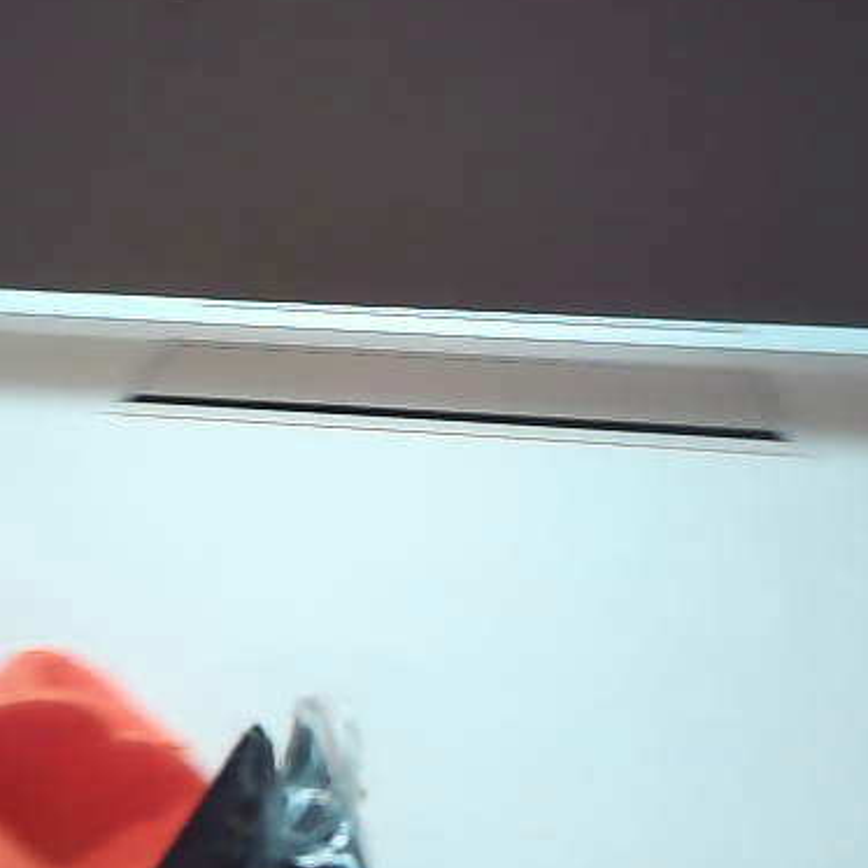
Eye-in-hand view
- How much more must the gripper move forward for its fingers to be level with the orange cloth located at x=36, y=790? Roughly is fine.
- Estimated 12 cm.
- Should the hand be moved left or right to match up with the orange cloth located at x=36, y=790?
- Left, that's it.
